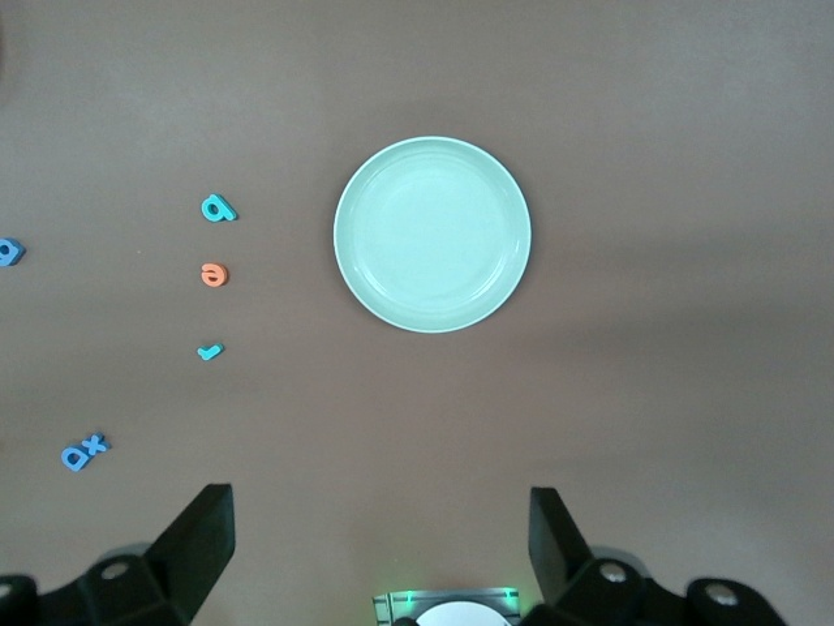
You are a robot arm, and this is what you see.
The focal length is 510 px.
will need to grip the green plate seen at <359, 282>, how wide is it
7.8 in
